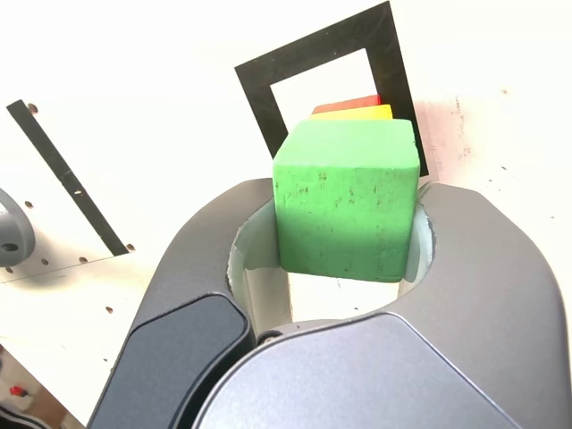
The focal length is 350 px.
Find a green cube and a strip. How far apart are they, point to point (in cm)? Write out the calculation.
Green cube: pixel (348, 201), depth ≈ 9.4 cm
Strip: pixel (63, 174), depth ≈ 29.7 cm
Offset in the image plane ≈ 20.9 cm
Depth offset = 29.7 - 9.4 = 20.3 cm
Distance = √(offset in the image plane² + depth offset²) = √(20.9² + 20.3²) = 29.1 cm
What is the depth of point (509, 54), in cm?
18.6
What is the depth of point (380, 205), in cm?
9.2
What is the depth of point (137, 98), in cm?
24.7
